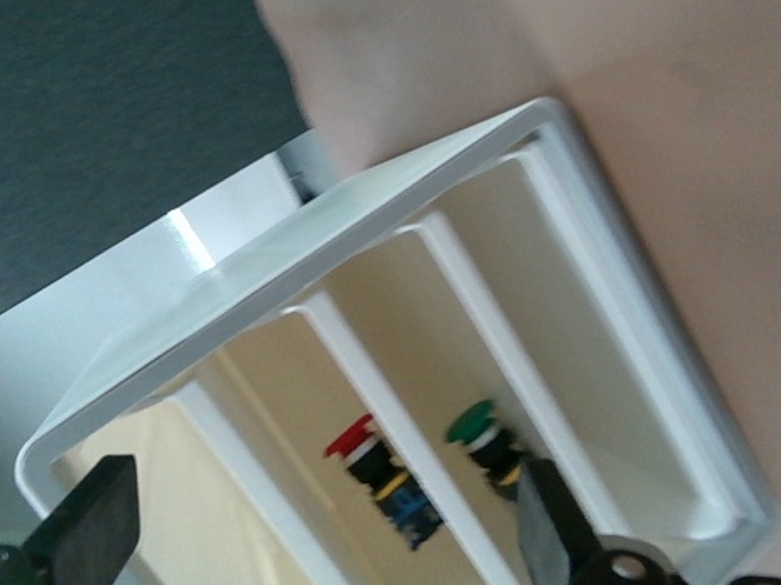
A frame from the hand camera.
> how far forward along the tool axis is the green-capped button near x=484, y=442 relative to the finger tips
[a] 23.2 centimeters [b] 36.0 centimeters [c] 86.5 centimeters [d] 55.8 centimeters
a
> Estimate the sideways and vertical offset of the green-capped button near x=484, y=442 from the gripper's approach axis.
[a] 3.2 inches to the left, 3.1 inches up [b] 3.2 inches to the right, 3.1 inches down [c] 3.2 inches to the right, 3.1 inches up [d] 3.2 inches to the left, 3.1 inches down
b
